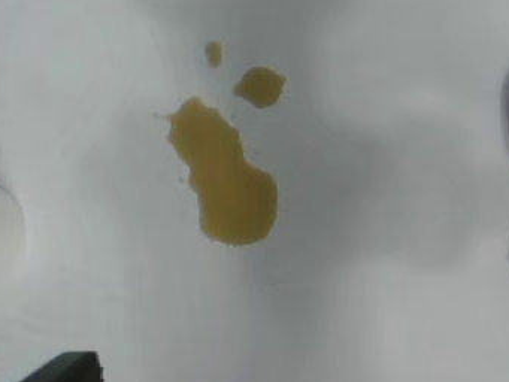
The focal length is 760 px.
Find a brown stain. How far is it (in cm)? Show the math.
Position in the image: (238, 194)
Edges: (199, 99), (252, 242)
Size in pixels = √((252 − 199)² + (242 − 99)²) = 153 px
Physical size ≈ 7.3 cm
Depth = focal length × physical size ÷ size in pixels = 760 × 7.3 ÷ 153 = 36.3 cm
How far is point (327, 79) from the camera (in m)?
0.339
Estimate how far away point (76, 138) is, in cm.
38.0
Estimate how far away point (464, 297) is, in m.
0.311
